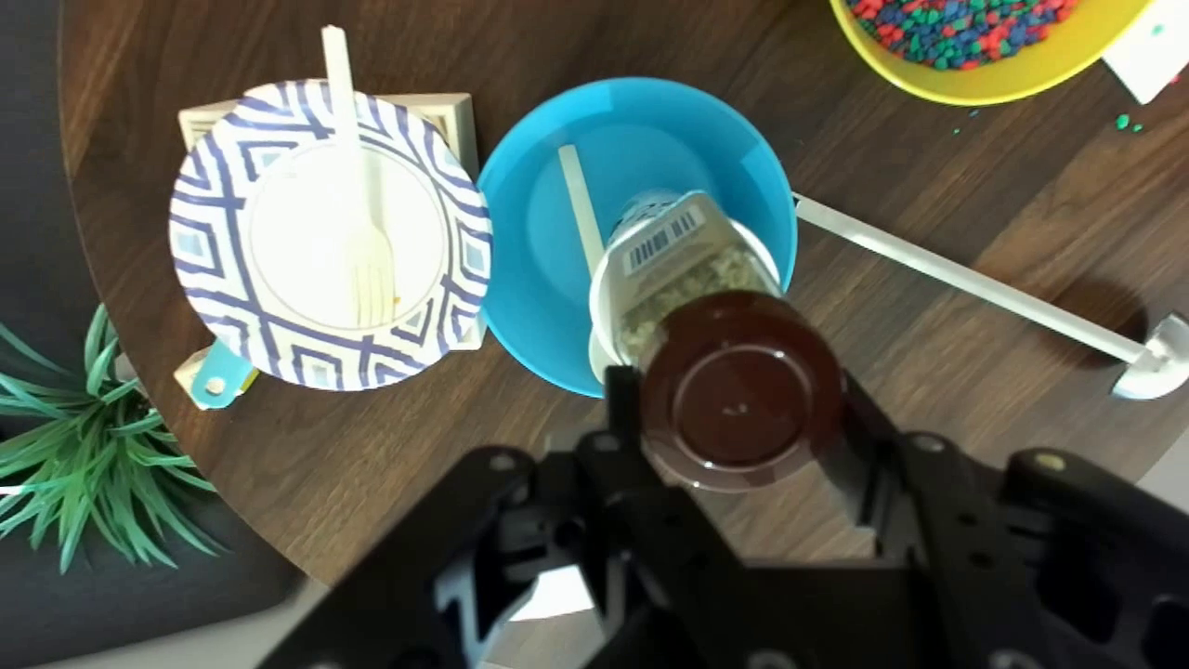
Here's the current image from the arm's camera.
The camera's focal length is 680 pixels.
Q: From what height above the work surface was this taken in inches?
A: It's 16.2 inches up.
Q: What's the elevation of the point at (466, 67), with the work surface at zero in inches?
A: Its height is 0.0 inches.
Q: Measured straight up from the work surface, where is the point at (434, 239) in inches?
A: Its height is 2.0 inches.
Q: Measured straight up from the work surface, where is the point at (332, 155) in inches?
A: It's 2.0 inches up.
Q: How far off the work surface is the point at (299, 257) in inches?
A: It's 2.3 inches up.
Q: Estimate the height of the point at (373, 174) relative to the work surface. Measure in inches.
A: Its height is 1.8 inches.
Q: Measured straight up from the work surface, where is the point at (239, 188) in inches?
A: It's 2.6 inches up.
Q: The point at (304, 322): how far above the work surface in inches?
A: It's 2.7 inches up.
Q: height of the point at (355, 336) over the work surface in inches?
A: Its height is 2.7 inches.
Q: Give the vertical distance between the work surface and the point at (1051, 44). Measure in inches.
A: Its height is 1.9 inches.
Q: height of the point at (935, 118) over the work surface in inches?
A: It's 0.0 inches up.
